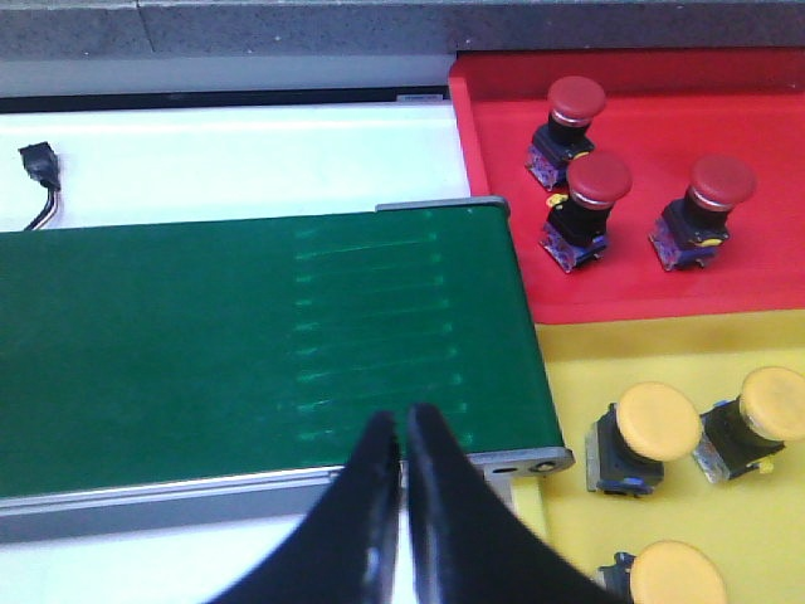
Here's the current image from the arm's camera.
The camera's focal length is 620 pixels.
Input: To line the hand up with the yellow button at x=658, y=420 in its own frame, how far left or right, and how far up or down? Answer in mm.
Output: right 115 and down 86
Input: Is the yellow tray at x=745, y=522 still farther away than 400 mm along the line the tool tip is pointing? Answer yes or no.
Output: No
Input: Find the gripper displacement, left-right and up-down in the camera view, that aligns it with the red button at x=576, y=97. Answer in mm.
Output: right 112 and up 44
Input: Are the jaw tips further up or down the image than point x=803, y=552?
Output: Up
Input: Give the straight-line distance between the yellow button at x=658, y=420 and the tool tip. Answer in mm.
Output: 206
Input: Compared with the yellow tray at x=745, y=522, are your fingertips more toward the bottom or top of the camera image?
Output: Top
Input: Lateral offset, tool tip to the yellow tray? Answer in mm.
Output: right 181
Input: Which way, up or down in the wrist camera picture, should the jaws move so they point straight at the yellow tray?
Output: down
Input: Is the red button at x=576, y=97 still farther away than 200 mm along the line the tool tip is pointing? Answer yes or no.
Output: Yes
